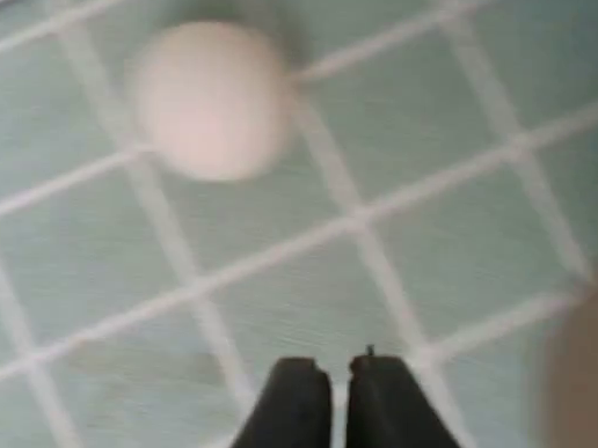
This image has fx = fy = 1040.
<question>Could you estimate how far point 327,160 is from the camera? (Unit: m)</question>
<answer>0.267 metres.</answer>
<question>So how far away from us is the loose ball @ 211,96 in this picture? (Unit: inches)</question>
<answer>10.5 inches.</answer>
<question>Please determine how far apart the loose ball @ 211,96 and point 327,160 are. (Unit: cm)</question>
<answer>3.4 centimetres.</answer>
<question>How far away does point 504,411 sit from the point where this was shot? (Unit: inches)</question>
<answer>10.4 inches.</answer>
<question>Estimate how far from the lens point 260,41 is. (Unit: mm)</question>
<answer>268 millimetres.</answer>
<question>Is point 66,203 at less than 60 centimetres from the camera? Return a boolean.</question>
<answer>True</answer>
